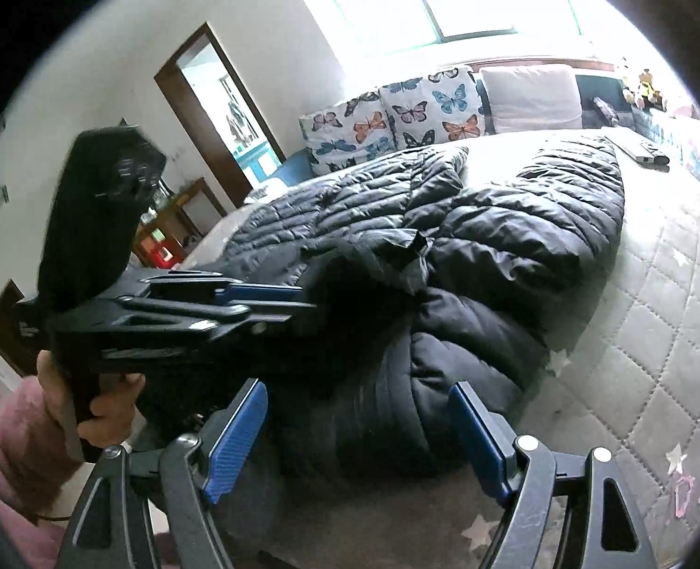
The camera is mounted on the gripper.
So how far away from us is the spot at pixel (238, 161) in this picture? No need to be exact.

3.0 m.

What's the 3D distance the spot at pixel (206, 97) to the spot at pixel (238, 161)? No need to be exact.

0.9 m.

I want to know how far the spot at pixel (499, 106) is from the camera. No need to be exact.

1.3 m.

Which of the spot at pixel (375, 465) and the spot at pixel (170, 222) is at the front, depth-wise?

The spot at pixel (375, 465).

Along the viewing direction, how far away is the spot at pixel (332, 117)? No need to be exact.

1.7 m.

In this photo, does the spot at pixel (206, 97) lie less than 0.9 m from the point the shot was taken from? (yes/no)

No.

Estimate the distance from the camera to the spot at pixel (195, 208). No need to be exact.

3.0 m.

